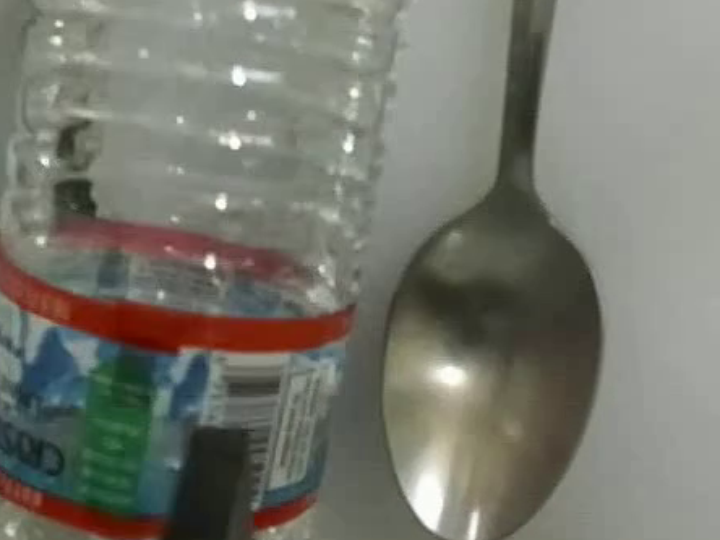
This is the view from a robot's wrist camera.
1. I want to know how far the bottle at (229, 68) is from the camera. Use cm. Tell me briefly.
Measured from the camera, the bottle at (229, 68) is 19.5 centimetres away.
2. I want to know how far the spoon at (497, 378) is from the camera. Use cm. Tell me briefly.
Measured from the camera, the spoon at (497, 378) is 22.1 centimetres away.
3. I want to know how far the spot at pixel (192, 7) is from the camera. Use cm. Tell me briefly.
Measured from the camera, the spot at pixel (192, 7) is 19.4 centimetres away.
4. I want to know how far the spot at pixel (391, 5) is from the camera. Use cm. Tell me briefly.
Measured from the camera, the spot at pixel (391, 5) is 20.8 centimetres away.
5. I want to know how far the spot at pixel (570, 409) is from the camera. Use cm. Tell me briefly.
Measured from the camera, the spot at pixel (570, 409) is 22.1 centimetres away.
